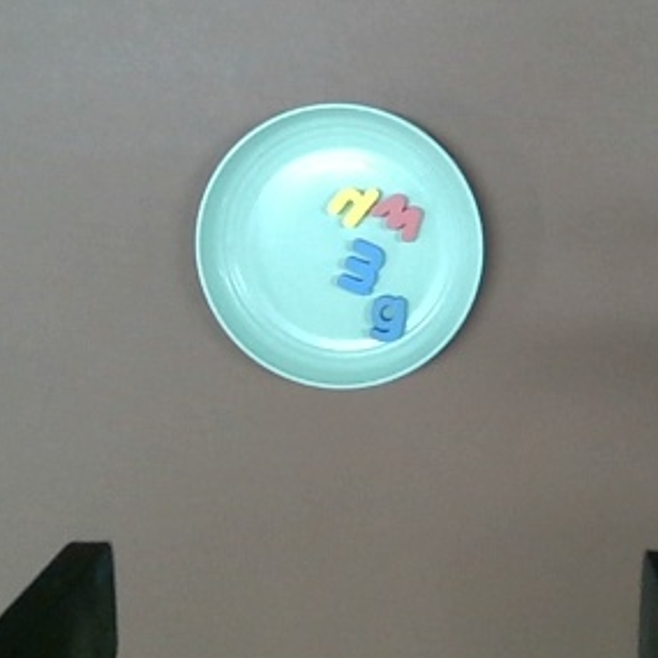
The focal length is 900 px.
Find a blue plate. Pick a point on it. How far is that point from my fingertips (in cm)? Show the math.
Where the fingertips would meet: at (380, 595), depth ≈ 16.4 cm
Blue plate: at (340, 218), depth ≈ 63.2 cm
Ahead = object depth − fingertip depth = 63.2 − 16.4 = 46.8 cm
Right of the fingertips ≈ -5.7 cm
Down from the fingertips ≈ -9.0 cm
Total distance = √(ahead² + right² + down²) = √(46.8² + (-5.7)² + (-9.0)²) = 48.0 cm
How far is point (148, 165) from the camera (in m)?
0.64
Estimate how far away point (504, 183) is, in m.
0.63
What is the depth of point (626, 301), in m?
0.64
